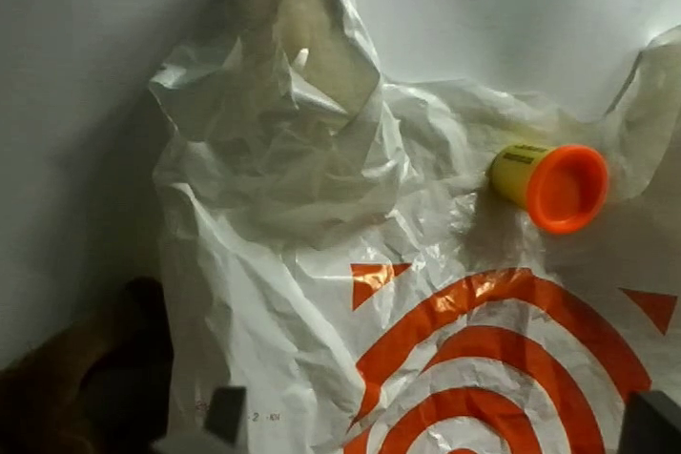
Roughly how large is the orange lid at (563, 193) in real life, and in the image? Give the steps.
Physical size ≈ 5.2 cm
Edges: (546, 230), (587, 147)
Size in the image = sqrt((587 - 546)^2 + (230 - 147)^2) = 93 px
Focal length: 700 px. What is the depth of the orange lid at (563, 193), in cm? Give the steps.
Depth = focal length * physical size / size in the image = 700 * 5.2 / 93 = 39.1 cm
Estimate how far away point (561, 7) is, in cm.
41.3
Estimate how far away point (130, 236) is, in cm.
39.0
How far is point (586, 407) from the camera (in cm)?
47.8
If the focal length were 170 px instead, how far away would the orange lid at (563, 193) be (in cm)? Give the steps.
Depth = focal length * physical size / size in the image = 170 * 5.2 / 93 = 9.5 cm
